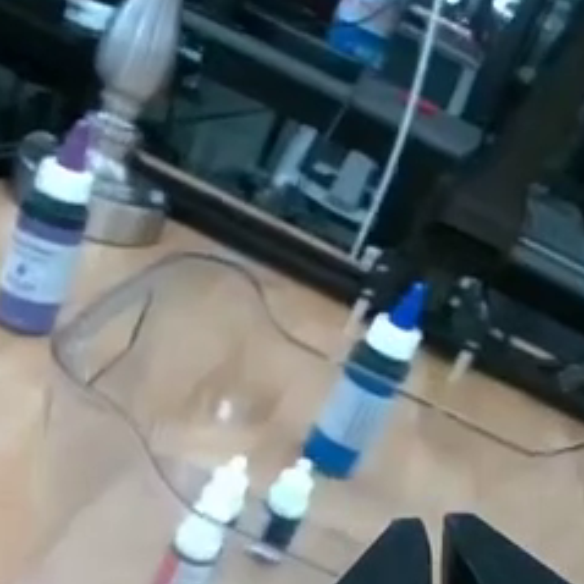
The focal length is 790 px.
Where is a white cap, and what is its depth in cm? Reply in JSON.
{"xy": [294, 485], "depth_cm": 35.7}
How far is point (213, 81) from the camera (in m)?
1.093
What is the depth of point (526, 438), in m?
0.666
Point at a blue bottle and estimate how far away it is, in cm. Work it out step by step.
Position in the image: (353, 414)
Opposite edges: (323, 475), (418, 284)
Apparent span = √((418 - 323)² + (475 - 284)²) = 213 px
True span ≈ 12.3 cm
Depth = focal length × true span / apparent span = 790 × 12.3 / 213 = 45.6 cm
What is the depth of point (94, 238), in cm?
62.3
